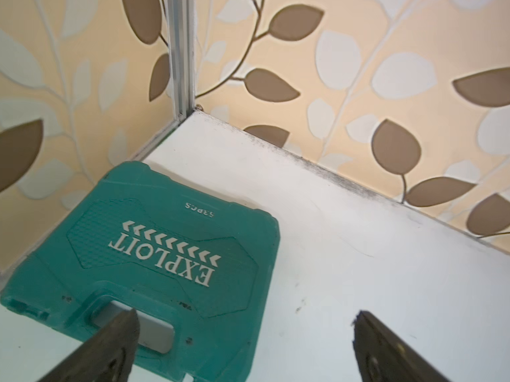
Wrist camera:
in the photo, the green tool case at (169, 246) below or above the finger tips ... above
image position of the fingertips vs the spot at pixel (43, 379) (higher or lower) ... higher
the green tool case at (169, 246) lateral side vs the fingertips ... left
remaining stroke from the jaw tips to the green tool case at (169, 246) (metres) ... 0.140
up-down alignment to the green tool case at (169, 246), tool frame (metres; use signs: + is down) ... 0.074
